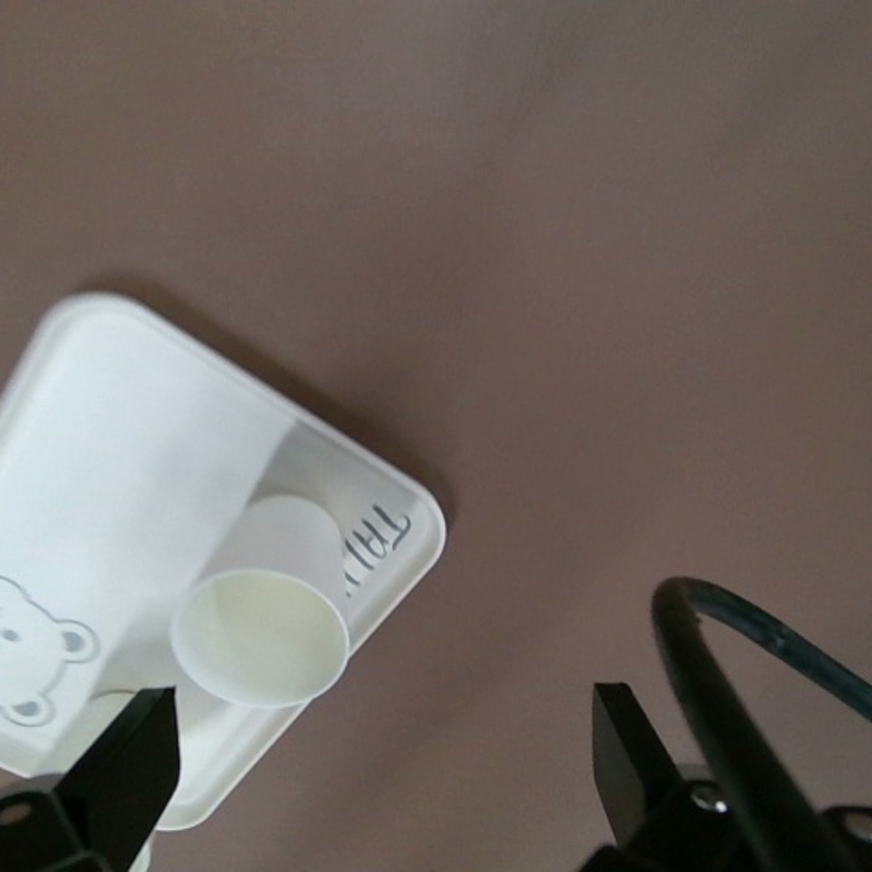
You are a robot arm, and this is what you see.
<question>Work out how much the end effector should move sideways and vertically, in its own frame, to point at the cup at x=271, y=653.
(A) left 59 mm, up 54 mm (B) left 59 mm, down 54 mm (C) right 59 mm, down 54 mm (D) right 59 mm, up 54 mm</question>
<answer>(B) left 59 mm, down 54 mm</answer>
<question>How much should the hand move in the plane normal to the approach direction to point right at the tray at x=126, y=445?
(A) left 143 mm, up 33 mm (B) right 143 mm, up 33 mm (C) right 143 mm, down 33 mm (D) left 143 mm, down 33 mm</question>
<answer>(A) left 143 mm, up 33 mm</answer>
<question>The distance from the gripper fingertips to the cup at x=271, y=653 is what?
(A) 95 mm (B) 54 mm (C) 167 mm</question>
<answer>(C) 167 mm</answer>
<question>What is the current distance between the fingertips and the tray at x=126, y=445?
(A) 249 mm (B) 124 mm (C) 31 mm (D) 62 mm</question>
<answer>(A) 249 mm</answer>
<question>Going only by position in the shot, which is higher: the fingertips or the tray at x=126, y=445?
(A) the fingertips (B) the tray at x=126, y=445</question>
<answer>(B) the tray at x=126, y=445</answer>
